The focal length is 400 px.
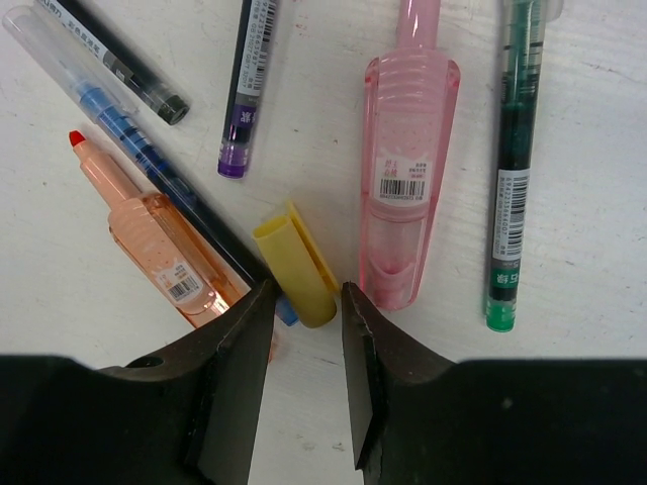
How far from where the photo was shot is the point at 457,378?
34 millimetres

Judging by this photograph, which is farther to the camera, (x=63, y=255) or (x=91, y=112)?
(x=63, y=255)

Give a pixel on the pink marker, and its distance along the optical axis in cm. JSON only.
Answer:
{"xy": [409, 172], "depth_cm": 11.9}

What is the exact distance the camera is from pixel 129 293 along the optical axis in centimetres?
17.8

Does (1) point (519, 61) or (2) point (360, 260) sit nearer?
(1) point (519, 61)

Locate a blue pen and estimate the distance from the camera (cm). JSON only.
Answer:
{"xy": [101, 101], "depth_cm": 13.7}

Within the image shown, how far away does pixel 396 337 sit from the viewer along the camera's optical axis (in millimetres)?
92

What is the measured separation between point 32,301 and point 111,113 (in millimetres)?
115

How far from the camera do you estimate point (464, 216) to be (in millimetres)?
134

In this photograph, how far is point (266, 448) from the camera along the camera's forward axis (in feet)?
0.666

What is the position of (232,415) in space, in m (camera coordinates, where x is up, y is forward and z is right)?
(-0.036, 0.085, -0.020)

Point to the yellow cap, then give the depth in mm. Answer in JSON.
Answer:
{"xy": [295, 265], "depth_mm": 132}

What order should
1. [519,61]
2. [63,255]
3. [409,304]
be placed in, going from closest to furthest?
[519,61] → [409,304] → [63,255]

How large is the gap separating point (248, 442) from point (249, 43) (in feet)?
0.369

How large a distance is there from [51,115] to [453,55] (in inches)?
5.76

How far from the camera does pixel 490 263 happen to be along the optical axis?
13.4 centimetres

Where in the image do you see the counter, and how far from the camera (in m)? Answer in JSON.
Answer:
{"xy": [586, 303], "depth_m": 0.138}

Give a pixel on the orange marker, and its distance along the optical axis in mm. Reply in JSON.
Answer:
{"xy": [162, 237], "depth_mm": 147}

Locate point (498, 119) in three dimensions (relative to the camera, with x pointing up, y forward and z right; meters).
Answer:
(0.039, 0.120, 0.054)

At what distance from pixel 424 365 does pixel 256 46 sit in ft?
0.333

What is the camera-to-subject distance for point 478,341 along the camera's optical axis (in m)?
0.153

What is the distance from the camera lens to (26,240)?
0.581 ft
